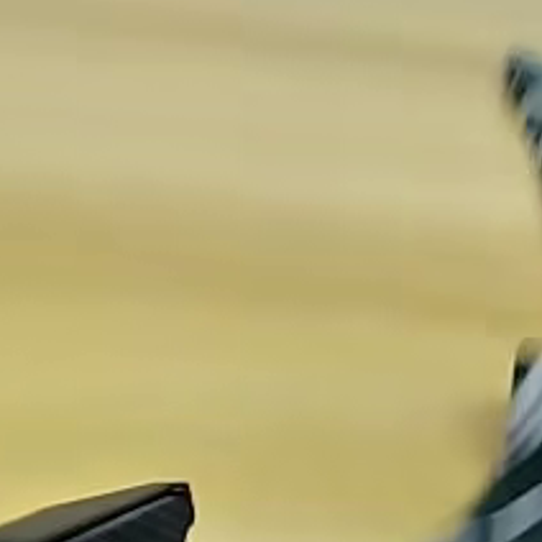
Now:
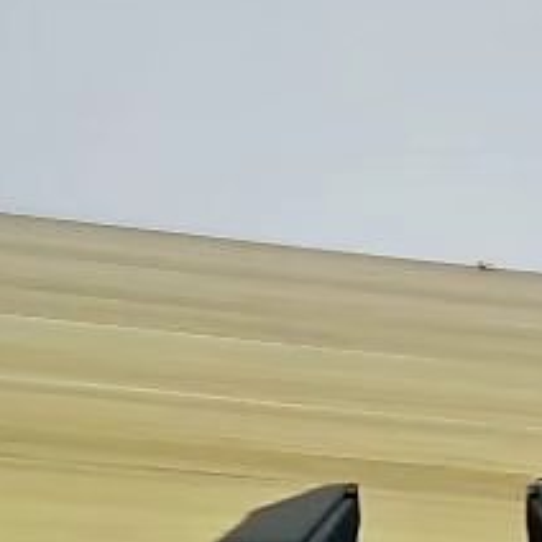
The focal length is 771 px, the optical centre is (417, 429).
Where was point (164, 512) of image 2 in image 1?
[68, 77]
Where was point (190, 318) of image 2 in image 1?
out of view
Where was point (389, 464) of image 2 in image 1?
[339, 34]
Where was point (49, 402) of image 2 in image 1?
out of view
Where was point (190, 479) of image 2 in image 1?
[94, 42]
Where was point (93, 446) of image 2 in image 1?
out of view
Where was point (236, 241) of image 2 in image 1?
out of view
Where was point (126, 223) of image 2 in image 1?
out of view
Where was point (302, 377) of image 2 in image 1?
out of view
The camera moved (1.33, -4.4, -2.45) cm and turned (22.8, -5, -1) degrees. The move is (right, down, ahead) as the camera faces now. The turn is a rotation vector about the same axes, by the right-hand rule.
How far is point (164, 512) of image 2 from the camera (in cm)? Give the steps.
Same point in image 1: (68, 77)
Lens distortion: small
Without the rotation = (68, 77) rotated by (-22.8, 5, 1) degrees = (176, 407)
Parallax in y = 407 - 512 = -105 px
Pixels from centre = 407 - 429 = -22 px
Depth = (focal length × move down - pixels from centre × move ahead) / parallax = (771 × (-4.4) - (-22) × (-2.45)) / (-105) = (-3392.4 - 53.9) / (-105) = -3446.3 / (-105) = 32.8 cm
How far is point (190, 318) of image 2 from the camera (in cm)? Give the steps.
Same point in image 1: out of view, so can't triangulate
Depth ≈ 55.3 cm
